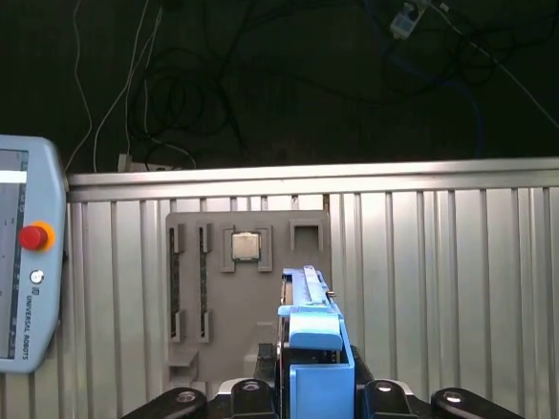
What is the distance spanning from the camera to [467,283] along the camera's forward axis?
47.1 cm

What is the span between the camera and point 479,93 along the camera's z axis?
1303mm

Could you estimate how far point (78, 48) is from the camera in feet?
4.533

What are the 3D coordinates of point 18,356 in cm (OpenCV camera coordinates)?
(-32.4, 18.3, 46.8)

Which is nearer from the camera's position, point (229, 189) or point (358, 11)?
point (229, 189)

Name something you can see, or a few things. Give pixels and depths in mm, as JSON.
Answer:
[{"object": "disk", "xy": [313, 315], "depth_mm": 132}]

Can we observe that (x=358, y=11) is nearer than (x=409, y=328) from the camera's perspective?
No

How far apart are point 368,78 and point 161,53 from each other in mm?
738

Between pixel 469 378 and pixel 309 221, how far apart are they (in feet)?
0.946

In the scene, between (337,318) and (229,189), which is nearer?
(337,318)

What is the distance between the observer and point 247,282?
0.478 metres

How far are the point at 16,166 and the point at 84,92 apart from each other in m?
1.046

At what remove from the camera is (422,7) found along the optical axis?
1307mm

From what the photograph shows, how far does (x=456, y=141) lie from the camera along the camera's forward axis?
51.43 inches

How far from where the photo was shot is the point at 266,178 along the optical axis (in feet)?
1.603

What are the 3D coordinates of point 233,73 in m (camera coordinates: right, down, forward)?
(-0.161, -0.481, 1.338)

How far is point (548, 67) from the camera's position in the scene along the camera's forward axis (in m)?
1.293

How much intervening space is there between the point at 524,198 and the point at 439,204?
10.8cm
